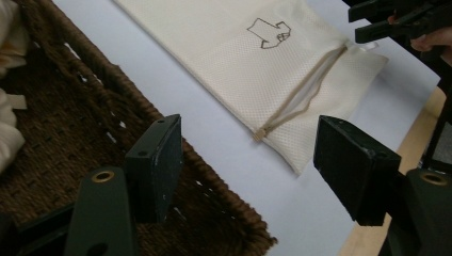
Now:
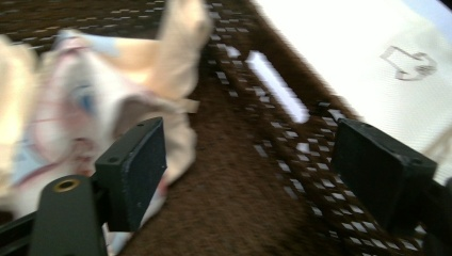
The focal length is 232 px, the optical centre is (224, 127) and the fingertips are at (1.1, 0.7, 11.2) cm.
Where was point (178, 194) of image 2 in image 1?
[2, 199]
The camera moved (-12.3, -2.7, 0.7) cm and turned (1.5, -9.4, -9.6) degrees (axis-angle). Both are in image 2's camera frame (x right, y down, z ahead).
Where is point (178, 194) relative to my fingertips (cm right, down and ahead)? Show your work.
Same point in image 1: (2, 199)
Lens distortion: small
Corrected for the turn = (2, 199) rotated by (-1.5, 9.4, 9.6) degrees = (57, 165)
Disparity in x = 57 − 178 = -121 px
Pixels from centre = 57 − 224 = -167 px
Depth = (focal length × move right − pixels from centre × move ahead) / disparity = (232 × (-12.3) − (-167) × 0.7) / (-121) = (-2853.6 − (-116.9)) / (-121) = -2736.7 / (-121) = 22.6 cm
Right of the camera = (x − centre x) × depth / focal length = (178 − 224) × 22.6 / 232 = -4.5 cm
Down from the camera = (y − centre y) × depth / focal length = (194 − 127) × 22.6 / 232 = 6.5 cm
From the fingertips = (right, down, depth) − fingertips = (-4.5, 6.5, 22.6) − (1.1, 0.7, 11.2) = (-5.6, 5.8, 11.4) cm
Would the fingertips close on that exact spot? no
